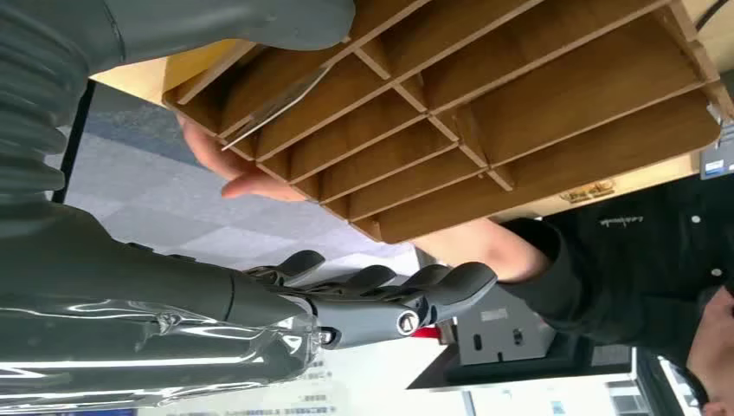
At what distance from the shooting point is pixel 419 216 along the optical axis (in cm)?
27.8

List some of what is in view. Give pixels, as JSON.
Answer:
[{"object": "thin pale card", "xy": [276, 103]}]
